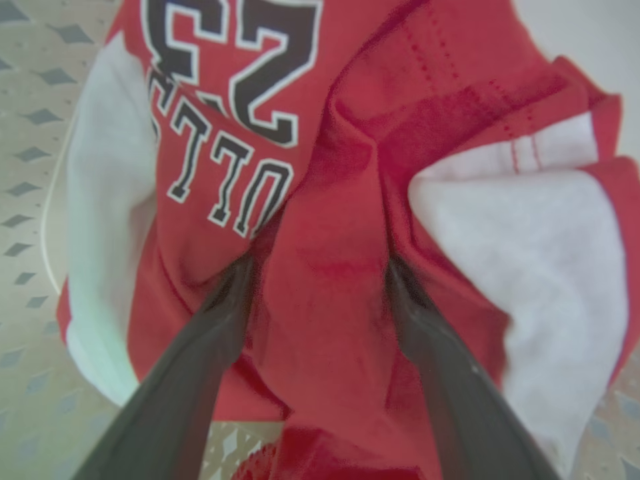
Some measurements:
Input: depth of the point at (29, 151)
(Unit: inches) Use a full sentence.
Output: Seen from the camera, the point at (29, 151) lies at a depth of 4.0 inches.
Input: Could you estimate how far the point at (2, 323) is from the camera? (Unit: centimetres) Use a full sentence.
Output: The estimated depth of the point at (2, 323) from the camera is 10.7 centimetres.
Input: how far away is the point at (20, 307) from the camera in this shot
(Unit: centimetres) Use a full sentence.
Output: Along the camera's viewing axis, the point at (20, 307) is 11.4 centimetres out.
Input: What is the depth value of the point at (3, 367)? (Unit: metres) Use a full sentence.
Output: Along the camera's viewing axis, the point at (3, 367) is 0.103 metres out.
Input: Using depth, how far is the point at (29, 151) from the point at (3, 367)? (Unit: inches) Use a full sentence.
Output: The real-world distance between the point at (29, 151) and the point at (3, 367) is approximately 3.0 inches.
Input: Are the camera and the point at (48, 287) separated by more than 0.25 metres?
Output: nope
